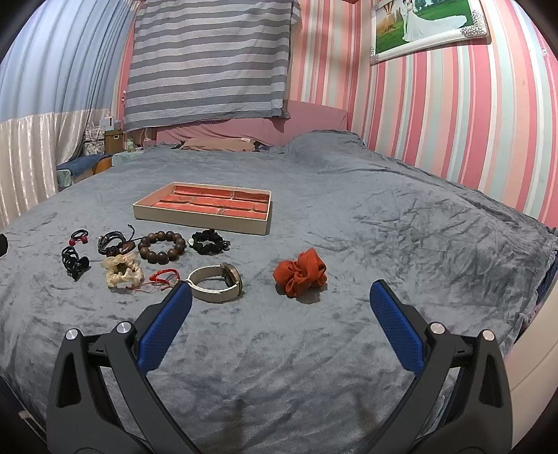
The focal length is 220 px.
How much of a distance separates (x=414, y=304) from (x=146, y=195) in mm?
769

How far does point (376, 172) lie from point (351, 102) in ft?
5.74

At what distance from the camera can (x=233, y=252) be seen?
0.39 meters

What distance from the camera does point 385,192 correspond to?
615 millimetres

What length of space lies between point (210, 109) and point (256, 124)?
491 millimetres

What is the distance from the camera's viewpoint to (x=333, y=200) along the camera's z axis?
2.167ft

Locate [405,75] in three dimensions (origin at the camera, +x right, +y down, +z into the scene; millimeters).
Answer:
(948, -1093, 1124)

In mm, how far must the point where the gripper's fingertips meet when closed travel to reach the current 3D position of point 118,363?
101

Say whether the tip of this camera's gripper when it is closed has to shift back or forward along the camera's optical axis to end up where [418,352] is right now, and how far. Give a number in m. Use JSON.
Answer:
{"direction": "back", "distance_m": 0.073}

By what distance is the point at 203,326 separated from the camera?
228 mm

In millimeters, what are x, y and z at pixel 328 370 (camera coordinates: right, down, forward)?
(53, 157, 186)

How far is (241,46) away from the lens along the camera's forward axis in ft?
5.20

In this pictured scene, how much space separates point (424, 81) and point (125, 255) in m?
1.71

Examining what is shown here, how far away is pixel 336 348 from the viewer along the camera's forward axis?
0.21 metres

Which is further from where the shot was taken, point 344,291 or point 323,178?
point 323,178

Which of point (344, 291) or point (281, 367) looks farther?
point (344, 291)

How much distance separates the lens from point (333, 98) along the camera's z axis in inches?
81.73

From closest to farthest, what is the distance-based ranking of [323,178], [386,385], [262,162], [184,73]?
[386,385] → [323,178] → [262,162] → [184,73]

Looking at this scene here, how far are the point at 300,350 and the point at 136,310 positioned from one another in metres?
0.21

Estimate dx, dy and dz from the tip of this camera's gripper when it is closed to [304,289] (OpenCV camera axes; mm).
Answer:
(35, 58, 165)

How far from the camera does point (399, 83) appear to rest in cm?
122.0

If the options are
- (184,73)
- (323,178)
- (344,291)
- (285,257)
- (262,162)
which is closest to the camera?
(344,291)

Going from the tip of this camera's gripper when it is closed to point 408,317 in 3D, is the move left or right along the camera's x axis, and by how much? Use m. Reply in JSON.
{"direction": "right", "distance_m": 0.055}

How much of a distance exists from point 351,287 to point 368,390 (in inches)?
7.36

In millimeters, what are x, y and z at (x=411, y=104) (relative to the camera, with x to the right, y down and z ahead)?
(938, -833, 1142)

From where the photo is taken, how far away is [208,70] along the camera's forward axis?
1.66 m

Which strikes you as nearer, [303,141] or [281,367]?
[281,367]
